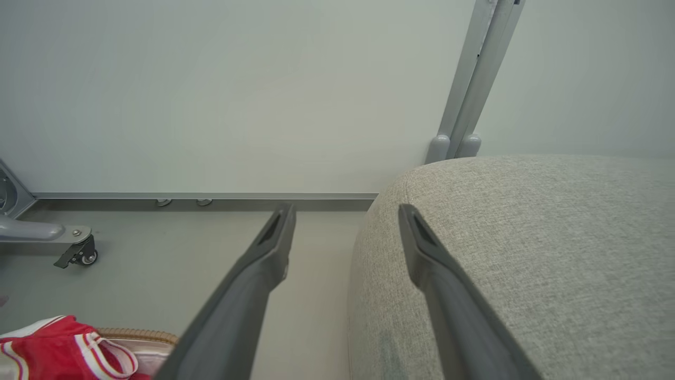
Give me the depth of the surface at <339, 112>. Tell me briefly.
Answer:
Maybe 18.9 in.
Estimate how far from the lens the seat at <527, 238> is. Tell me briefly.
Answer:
About 6.7 in.
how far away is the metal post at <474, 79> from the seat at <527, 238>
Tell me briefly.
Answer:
15.0 in or so.
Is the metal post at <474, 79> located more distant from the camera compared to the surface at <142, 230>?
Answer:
no
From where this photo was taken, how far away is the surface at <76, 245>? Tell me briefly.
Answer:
Estimated at 19.5 in.
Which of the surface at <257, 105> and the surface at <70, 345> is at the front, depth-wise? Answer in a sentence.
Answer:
That's the surface at <70, 345>.
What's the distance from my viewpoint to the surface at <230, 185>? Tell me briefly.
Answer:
Roughly 22.9 in from the viewpoint.
